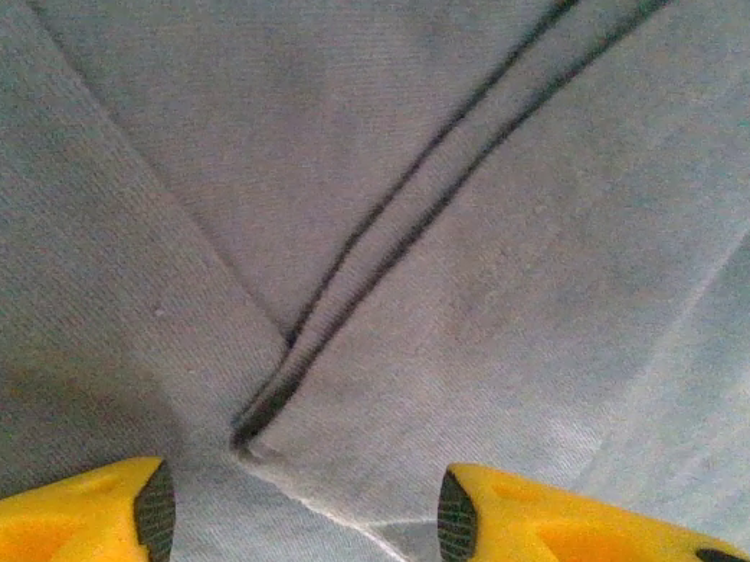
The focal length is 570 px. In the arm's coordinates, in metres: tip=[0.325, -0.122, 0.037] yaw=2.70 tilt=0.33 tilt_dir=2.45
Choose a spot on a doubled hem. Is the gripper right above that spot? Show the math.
Doubled hem: pixel (426, 205)
Going straight down, the gripper lands at: (278, 419)
Error right in the image ≈ 0.030 m
Error up in the image ≈ 0.037 m
Image right, in the arm's axes = (cos(yaw), sin(yaw)) = (cos(2.70), sin(2.70)) = (-0.904, 0.427)
Image up, in the arm's axes = (-sin(yaw), cos(yaw)) = (-0.427, -0.904)
Move = error right * image right + error up * image up = 0.030 * (-0.904, 0.427) + 0.037 * (-0.427, -0.904) = (-0.043, -0.021) m
Target = tip + move = (0.325, -0.122) + (-0.043, -0.021) = (0.282, -0.143) m
Length of the move = sqrt((-0.043)^2 + (-0.021)^2) = 0.048 m
Lined up (within 0.02 m)? 0.048 >= 0.02, so no
